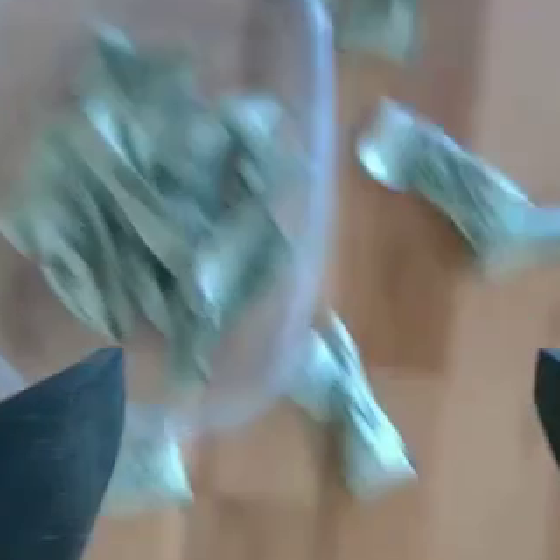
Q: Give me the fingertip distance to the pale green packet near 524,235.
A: I estimate 4.6 inches.
